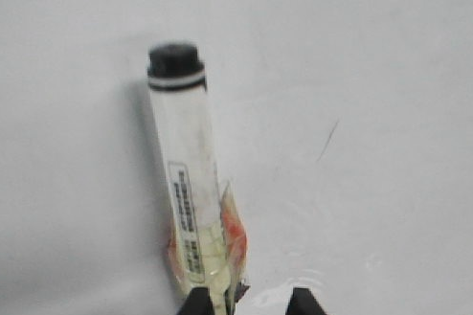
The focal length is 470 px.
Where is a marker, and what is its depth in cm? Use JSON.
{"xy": [176, 72], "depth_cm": 13.8}
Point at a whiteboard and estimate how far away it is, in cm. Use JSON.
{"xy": [384, 108], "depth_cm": 18.2}
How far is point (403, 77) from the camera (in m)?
0.178
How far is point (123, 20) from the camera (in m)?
0.138
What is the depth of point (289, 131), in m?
0.173
